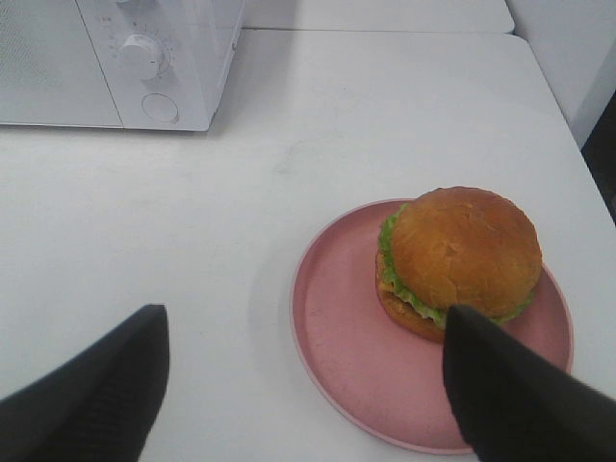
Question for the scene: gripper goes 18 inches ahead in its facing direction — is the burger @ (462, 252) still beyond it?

no

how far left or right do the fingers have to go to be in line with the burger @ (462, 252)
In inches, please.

Best guess: 4.2 inches right.

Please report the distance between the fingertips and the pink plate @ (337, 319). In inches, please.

Around 10.7 inches, I'd say.

